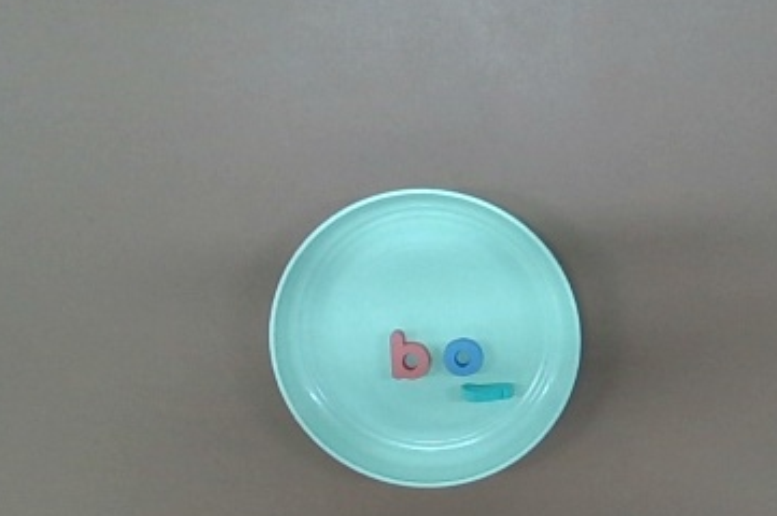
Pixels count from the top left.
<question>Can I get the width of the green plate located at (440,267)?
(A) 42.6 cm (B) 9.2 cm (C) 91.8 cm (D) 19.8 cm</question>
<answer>(D)</answer>
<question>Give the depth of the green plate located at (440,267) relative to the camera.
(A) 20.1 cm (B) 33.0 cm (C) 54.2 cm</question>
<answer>(C)</answer>
